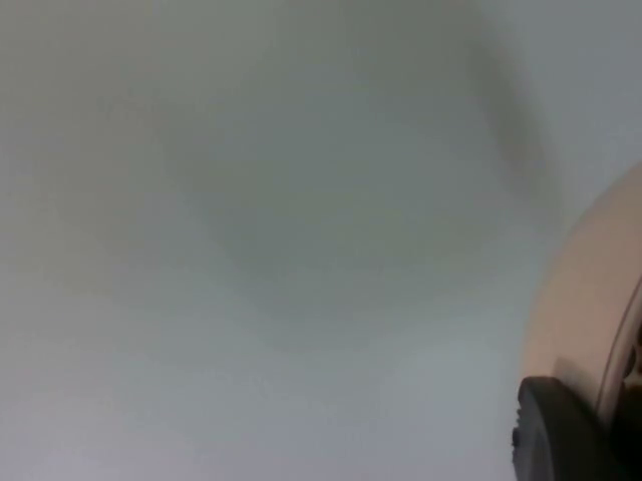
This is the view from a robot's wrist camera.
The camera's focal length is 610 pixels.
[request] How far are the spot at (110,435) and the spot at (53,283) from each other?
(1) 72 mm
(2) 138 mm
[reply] 1
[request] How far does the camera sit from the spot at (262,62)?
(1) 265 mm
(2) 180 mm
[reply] 1
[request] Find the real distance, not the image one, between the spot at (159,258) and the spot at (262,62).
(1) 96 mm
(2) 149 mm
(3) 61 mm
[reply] 1
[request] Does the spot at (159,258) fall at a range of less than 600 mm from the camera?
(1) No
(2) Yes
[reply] 2
